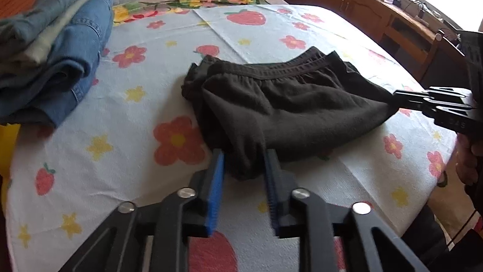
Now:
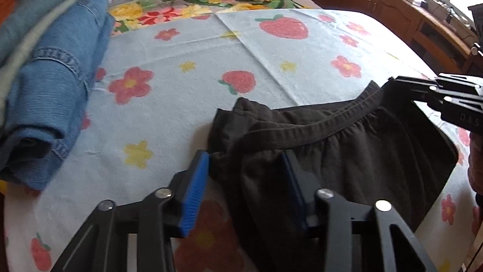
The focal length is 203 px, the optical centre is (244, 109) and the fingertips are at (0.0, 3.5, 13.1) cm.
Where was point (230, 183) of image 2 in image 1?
[197, 97]
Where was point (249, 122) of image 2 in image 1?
[211, 64]
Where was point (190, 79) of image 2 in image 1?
[172, 50]
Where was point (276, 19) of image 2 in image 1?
[241, 12]
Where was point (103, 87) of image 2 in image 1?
[108, 59]
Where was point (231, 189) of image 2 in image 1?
[197, 105]
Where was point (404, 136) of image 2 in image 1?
[335, 83]
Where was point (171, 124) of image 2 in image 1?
[159, 76]
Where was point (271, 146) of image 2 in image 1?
[223, 71]
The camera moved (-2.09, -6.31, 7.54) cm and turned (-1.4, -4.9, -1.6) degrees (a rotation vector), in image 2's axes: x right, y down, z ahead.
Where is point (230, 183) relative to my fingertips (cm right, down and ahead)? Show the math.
In image 1: (197, 97)
Lens distortion: small
Corrected for the turn = (197, 97) rotated by (1.4, 4.9, 1.6) degrees = (215, 91)
Parallax in y = 91 - 183 = -92 px
Pixels from centre = 91 - 109 = -18 px
Depth = (focal length * move down - pixels from centre * move ahead) / parallax = (203 * (-6.31) - (-18) * 7.54) / (-92) = (-1280.93 - (-135.72)) / (-92) = -1145.21 / (-92) = 12.4 cm
Right of the camera ≈ -0.9 cm
Down from the camera ≈ 4.8 cm
Offset = (right, down, depth) - fingertips = (-0.9, 4.8, 12.4) - (0.0, 3.5, 13.1) = (-0.9, 1.3, -0.7) cm
Between the fingers? maybe
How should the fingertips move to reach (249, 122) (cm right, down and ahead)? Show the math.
In image 1: (211, 64)
Lens distortion: small
Corrected for the turn = (211, 64) rotated by (1.4, 4.9, 1.6) degrees = (230, 59)
Parallax in y = 59 - 122 = -63 px
Pixels from centre = 59 - 109 = -50 px
Depth = (focal length * move down - pixels from centre * move ahead) / parallax = (203 * (-6.31) - (-50) * 7.54) / (-63) = (-1280.93 - (-377)) / (-63) = -903.93 / (-63) = 14.3 cm
Right of the camera = (x - centre x) * depth / focal length = (249 - 244) * 14.3 / 203 = 0.4 cm
Down from the camera = (y - centre y) * depth / focal length = (122 - 109) * 14.3 / 203 = 0.9 cm
Offset = (right, down, depth) - fingertips = (0.4, 0.9, 14.3) - (0.0, 3.5, 13.1) = (0.4, -2.6, 1.2) cm
Between the fingers? no
